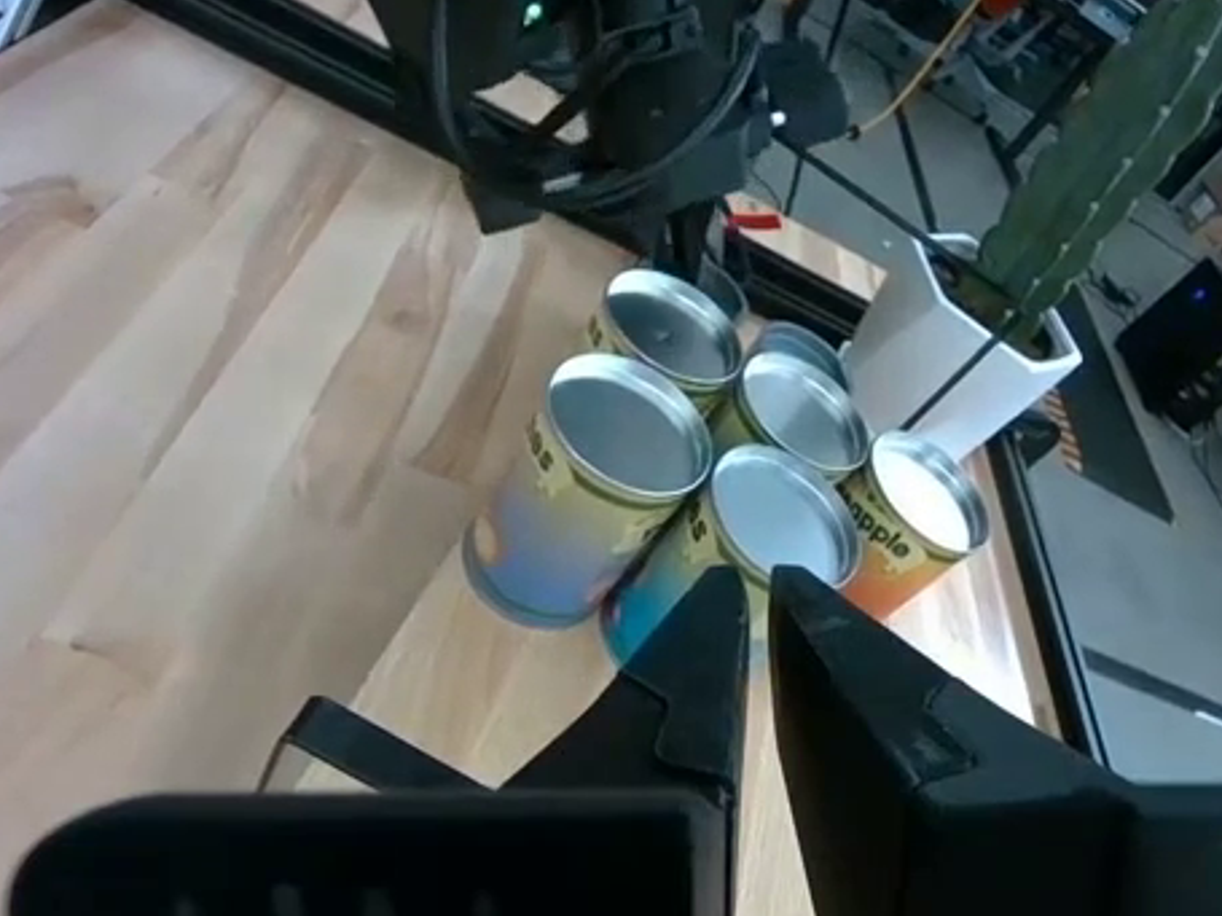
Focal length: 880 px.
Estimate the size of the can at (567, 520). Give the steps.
True size ≈ 11.4 cm
Edges: (504, 615), (662, 378)
Size in the image = √((662 - 504)² + (615 - 378)²) = 285 px
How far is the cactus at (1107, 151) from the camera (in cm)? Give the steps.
True size ≈ 6.1 cm
Edges: (1067, 119), (1151, 186)
Size in the image = √((1151 - 1067)² + (186 - 119)²) = 107 px
Distance = focal length × true size / size in the image = 880 × 6.1 / 107 = 50.2 cm
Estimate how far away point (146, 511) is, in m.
0.352
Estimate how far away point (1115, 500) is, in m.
2.712
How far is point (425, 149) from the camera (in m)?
0.609
